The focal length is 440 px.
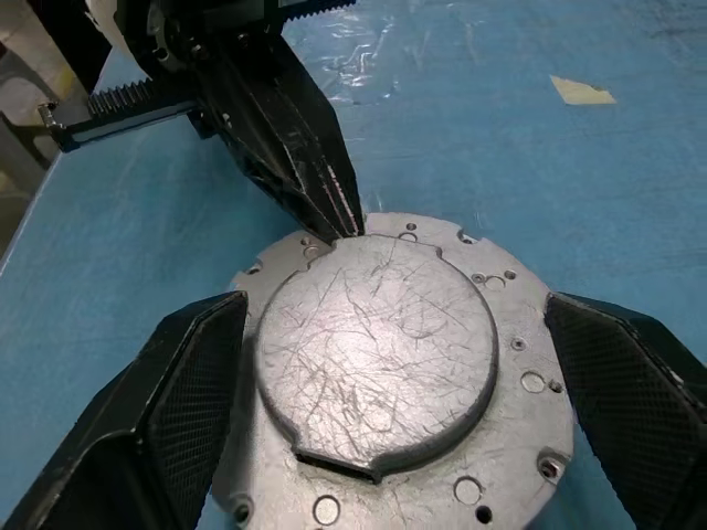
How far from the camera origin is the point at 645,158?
0.199 metres

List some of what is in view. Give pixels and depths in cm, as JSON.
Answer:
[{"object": "tape scrap", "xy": [582, 91], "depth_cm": 23.4}]

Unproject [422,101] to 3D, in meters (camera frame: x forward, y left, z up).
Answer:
(0.240, -0.040, 0.093)

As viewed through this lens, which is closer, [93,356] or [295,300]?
[295,300]

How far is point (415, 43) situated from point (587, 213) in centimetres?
16.6

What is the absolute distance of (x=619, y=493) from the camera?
0.074 metres

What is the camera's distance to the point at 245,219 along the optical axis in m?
0.195

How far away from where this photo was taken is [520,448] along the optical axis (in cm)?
8.2

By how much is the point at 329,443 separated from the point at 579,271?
0.414ft

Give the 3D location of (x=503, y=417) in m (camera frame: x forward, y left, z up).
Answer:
(0.086, -0.030, -0.029)

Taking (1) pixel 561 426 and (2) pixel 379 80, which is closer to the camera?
(1) pixel 561 426

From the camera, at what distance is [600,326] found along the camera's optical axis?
80mm

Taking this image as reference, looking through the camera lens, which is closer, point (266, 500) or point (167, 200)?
point (266, 500)

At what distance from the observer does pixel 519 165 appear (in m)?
0.203

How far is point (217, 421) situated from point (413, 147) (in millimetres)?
171

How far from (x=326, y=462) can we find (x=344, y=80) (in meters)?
0.229

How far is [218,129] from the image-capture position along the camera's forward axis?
13.2cm

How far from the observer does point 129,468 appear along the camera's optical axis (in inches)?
2.24
